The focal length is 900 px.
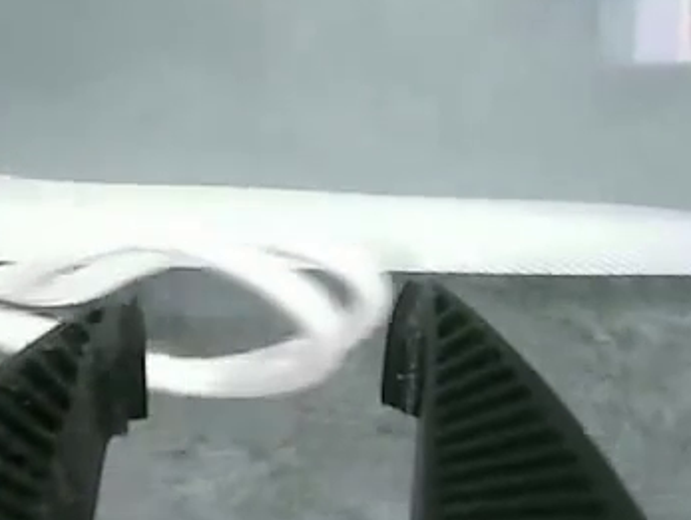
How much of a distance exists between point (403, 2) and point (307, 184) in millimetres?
40

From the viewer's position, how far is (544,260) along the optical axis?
19.9 cm

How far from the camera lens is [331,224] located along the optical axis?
183 millimetres

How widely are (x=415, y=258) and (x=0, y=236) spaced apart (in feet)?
0.275

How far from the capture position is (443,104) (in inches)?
7.29

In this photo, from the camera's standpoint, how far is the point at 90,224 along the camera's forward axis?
6.71 inches

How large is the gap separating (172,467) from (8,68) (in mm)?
91

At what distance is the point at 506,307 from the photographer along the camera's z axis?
203mm

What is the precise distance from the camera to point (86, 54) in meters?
0.165

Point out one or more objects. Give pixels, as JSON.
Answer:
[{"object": "looped white cord", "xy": [255, 313]}]

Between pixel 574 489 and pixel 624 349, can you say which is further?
pixel 624 349

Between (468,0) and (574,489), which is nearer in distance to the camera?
(574,489)

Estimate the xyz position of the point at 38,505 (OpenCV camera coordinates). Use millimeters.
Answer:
(-32, 26, 93)

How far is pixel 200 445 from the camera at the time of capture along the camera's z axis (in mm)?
196

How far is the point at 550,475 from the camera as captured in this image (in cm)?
9.8

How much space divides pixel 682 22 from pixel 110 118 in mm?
117

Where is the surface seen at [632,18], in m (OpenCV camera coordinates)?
(0.057, -0.049, 0.189)
